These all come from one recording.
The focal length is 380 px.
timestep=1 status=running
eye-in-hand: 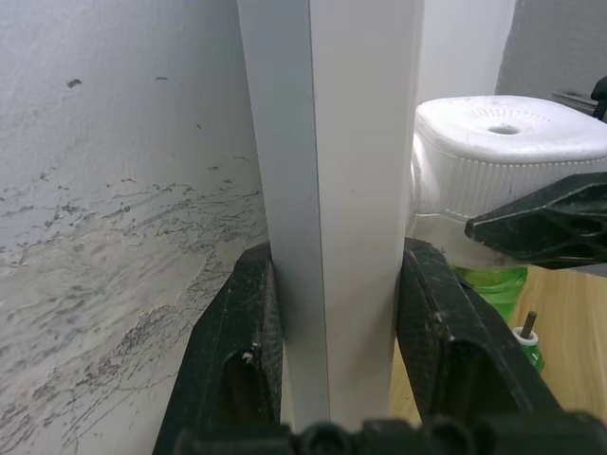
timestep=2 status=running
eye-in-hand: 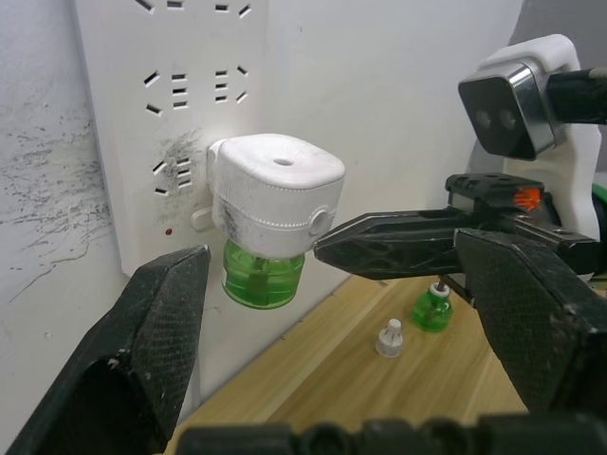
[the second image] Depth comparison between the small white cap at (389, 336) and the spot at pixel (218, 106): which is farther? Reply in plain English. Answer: It would be the small white cap at (389, 336).
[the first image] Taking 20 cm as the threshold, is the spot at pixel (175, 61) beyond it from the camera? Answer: no
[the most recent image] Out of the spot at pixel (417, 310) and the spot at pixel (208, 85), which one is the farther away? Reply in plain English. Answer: The spot at pixel (417, 310) is further.
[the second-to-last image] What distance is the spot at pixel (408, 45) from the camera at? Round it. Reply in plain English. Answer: I'd estimate 6 cm.
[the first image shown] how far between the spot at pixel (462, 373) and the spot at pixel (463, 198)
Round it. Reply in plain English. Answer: Approximately 6 cm.
